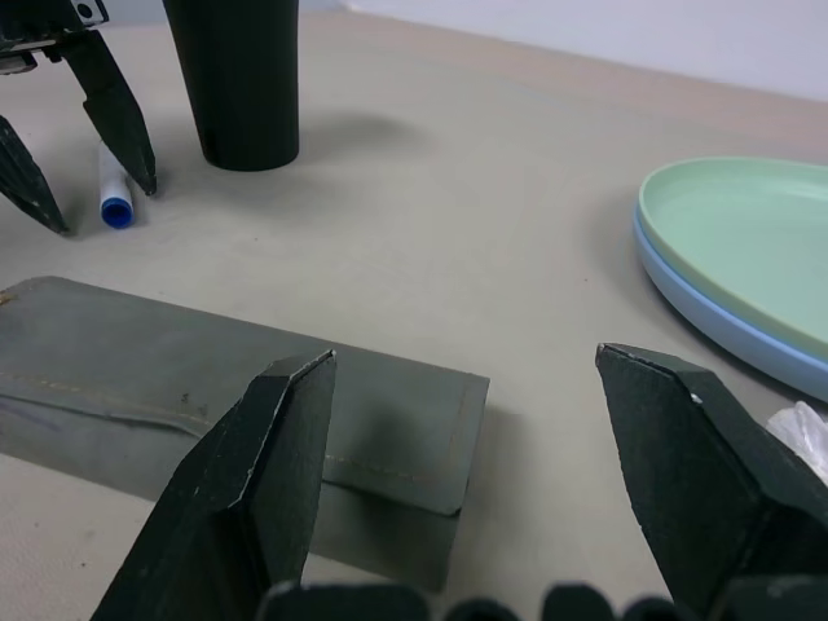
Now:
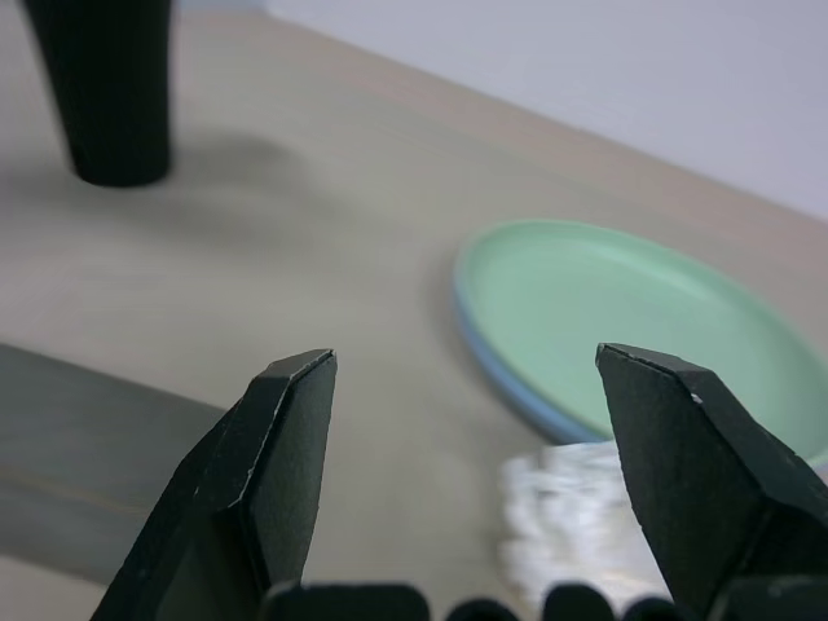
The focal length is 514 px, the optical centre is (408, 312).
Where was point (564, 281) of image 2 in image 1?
[743, 223]
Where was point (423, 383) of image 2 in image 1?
[620, 336]
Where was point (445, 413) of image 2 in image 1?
hidden
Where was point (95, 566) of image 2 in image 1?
[324, 536]
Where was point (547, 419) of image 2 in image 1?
[797, 365]
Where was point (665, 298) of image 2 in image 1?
out of view
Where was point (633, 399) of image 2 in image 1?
on the gripper
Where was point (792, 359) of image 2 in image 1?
out of view
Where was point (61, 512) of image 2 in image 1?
hidden
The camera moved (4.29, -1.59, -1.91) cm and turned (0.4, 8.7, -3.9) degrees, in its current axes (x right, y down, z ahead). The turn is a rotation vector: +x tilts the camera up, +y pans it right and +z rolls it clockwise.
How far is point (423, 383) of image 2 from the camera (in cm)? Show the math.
In image 1: (620, 336)
Lens distortion: small
With the camera's turn undone = (620, 336) rotated by (-0.4, -8.7, 3.9) degrees = (531, 349)
Shift in x = 531 - 423 = 108 px
Pixels from centre = 531 - 408 = 123 px
Depth = (focal length * move right - pixels from centre * move ahead) / shift = (514 * 4.29 - 123 * (-1.91)) / 108 = (2205.06 - (-234.93)) / 108 = 2439.99 / 108 = 22.6 cm
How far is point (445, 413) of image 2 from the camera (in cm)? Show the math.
In image 1: hidden, so can't triangulate
Depth by eye ≈ 21.3 cm
